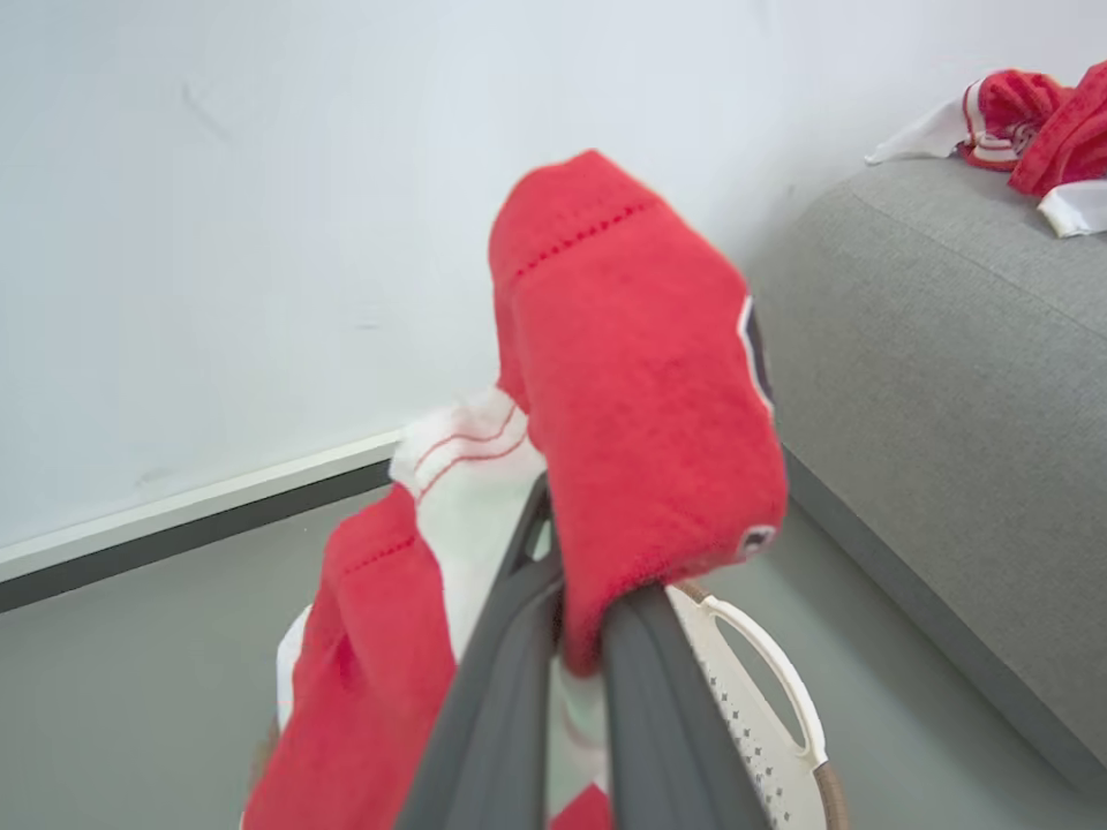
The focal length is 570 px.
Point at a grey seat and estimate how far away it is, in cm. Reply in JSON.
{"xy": [1036, 384], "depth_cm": 36.3}
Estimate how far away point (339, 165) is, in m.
0.391
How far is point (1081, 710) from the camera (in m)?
0.383
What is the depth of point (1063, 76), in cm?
74.5
